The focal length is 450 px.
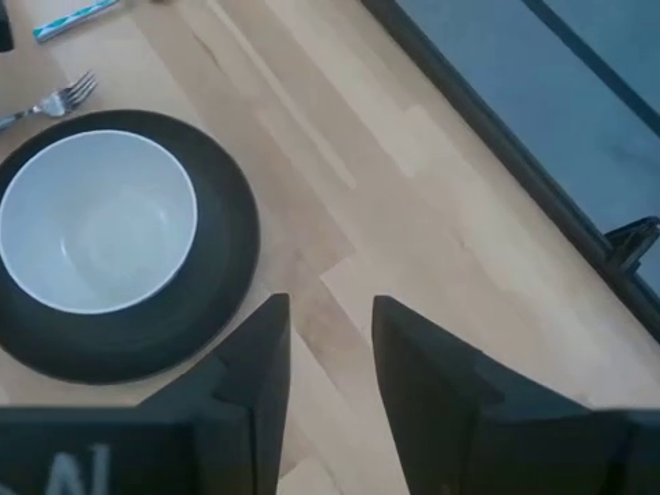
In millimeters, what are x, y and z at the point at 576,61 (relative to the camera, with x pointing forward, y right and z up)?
(1676, 892, 676)

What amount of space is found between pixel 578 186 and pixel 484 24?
0.682 meters

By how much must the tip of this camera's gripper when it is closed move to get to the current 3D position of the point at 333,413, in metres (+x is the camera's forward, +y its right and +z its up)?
(0.286, 0.001, -0.128)

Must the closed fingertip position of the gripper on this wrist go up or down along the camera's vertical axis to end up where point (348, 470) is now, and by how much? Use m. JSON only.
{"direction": "down", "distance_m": 0.174}

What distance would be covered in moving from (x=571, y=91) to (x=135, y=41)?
1.604 meters

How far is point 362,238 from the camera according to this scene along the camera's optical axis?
44.9cm

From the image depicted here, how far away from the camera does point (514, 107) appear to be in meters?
1.576

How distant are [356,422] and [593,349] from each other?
24.6 cm

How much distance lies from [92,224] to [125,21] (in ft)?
0.834

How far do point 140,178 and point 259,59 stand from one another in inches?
8.04

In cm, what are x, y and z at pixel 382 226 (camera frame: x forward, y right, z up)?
(45.6, 5.2, 2.2)

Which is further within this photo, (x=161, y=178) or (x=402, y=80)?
(x=402, y=80)

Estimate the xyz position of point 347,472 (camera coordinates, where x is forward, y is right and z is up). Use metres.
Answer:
(0.384, 0.014, -0.193)

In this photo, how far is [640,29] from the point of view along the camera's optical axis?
69.01 inches

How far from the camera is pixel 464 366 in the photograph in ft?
0.235

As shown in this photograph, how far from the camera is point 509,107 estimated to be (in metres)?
1.572

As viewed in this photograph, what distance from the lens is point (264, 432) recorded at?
0.066 metres

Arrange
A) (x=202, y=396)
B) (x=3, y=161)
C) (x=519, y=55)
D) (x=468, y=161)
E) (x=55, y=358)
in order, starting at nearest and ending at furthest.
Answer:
(x=202, y=396)
(x=55, y=358)
(x=3, y=161)
(x=468, y=161)
(x=519, y=55)

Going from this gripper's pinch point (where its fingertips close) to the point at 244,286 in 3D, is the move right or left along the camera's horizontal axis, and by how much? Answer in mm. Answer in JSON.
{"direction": "left", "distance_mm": 77}

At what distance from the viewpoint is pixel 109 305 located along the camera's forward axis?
342mm

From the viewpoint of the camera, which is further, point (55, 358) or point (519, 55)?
point (519, 55)

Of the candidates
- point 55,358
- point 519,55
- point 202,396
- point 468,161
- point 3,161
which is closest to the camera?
point 202,396

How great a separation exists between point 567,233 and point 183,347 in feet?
1.310

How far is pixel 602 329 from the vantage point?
46.2 cm

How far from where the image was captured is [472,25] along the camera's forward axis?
1.659 metres

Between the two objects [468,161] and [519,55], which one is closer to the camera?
[468,161]

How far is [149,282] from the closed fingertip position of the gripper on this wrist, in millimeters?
305
